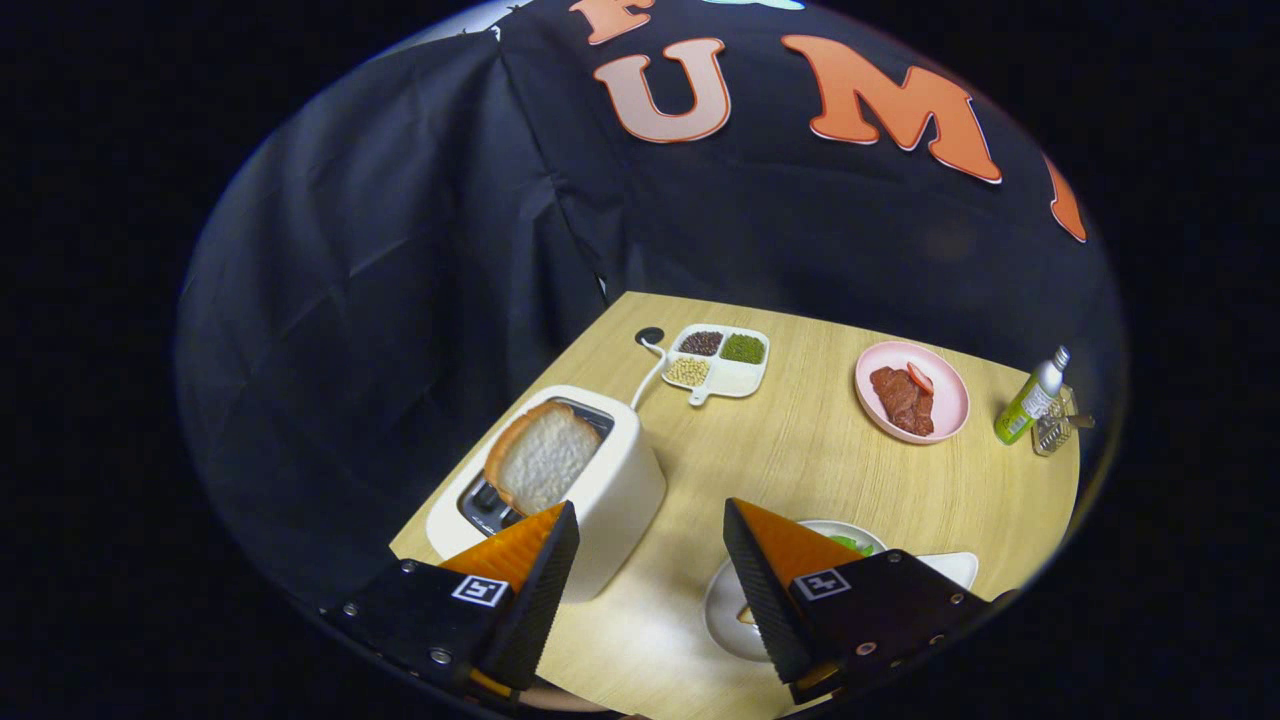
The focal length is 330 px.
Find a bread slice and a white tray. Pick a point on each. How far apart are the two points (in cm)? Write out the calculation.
Bread slice: at (544, 446), depth ≈ 20.7 cm
White tray: at (735, 376), depth ≈ 47.2 cm
Gap in the image plane ≈ 20.4 cm
Depth gap = 47.2 - 20.7 = 26.5 cm
Straight-line distance = √(gap in the image plane² + depth gap²) = √(20.4² + 26.5²) = 33.4 cm
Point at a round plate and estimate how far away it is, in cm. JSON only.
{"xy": [891, 353], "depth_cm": 43.6}
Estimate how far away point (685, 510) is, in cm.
34.7
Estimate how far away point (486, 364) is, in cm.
87.6
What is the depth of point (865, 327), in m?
0.60
